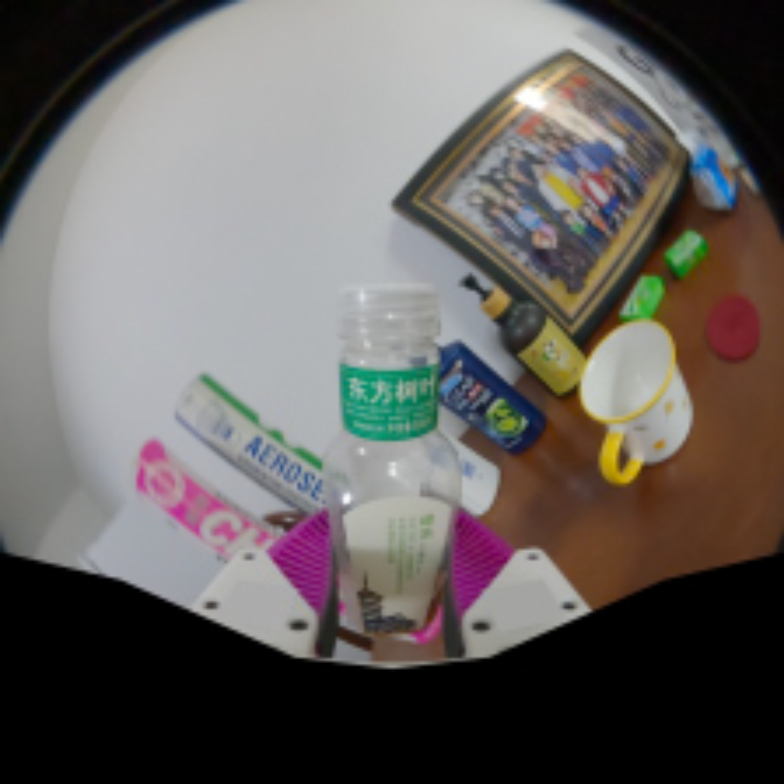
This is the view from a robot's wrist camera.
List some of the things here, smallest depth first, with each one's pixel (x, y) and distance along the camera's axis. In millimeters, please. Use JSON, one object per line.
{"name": "pink box", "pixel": [162, 481], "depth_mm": 210}
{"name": "white yellow mug", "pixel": [631, 383], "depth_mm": 222}
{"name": "dark blue bottle", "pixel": [470, 386], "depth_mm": 345}

